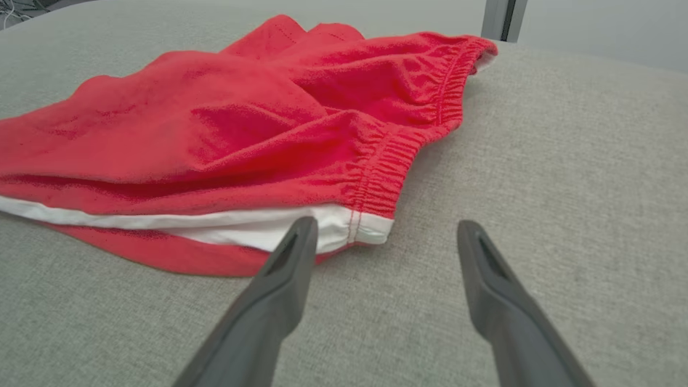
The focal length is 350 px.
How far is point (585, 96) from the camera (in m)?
0.263
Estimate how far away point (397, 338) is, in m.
0.143
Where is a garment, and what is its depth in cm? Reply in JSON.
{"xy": [248, 137], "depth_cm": 16.2}
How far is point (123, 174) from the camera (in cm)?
15.7
